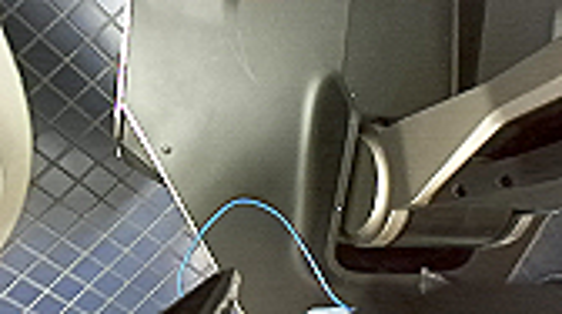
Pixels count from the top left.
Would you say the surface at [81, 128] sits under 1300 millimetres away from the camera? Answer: yep
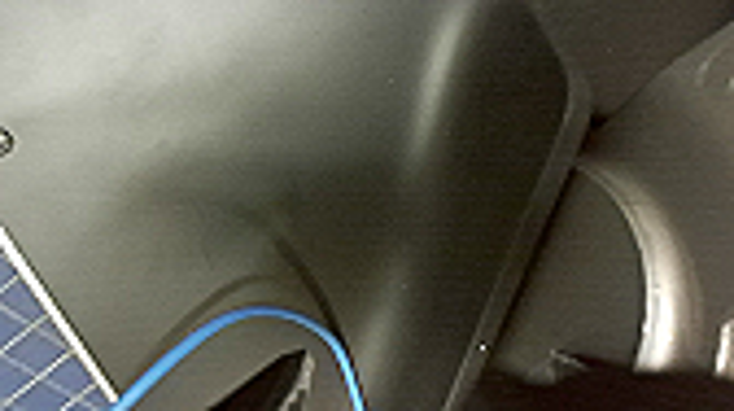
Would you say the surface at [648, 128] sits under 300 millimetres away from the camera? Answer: yep
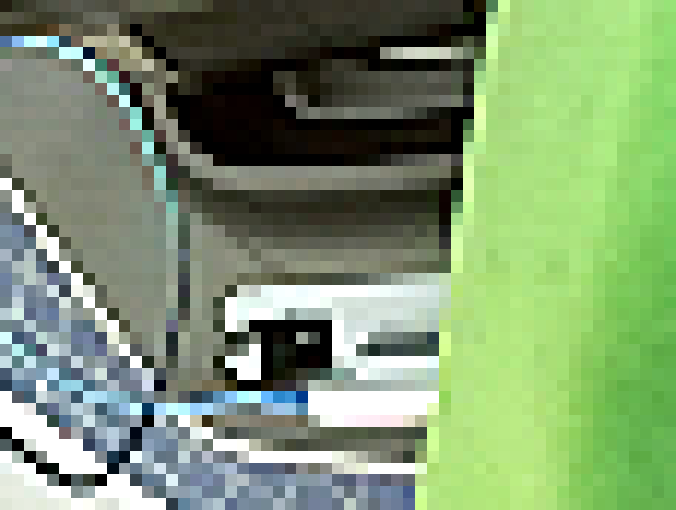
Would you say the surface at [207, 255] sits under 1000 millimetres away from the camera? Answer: yep
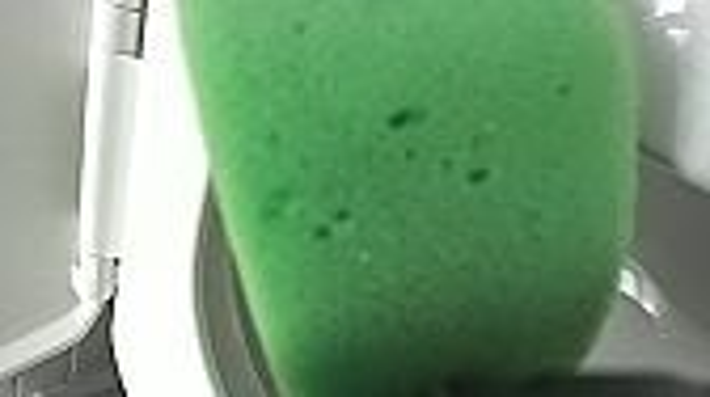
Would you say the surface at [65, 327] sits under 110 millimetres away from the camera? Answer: nope
